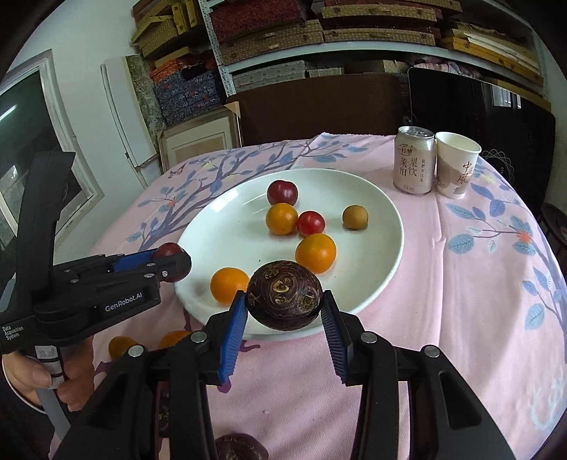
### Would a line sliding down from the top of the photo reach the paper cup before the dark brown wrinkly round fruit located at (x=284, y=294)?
Yes

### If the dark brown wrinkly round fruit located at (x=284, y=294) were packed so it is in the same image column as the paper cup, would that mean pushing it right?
Yes

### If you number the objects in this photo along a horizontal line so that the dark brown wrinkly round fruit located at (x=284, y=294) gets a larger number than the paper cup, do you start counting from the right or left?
Right

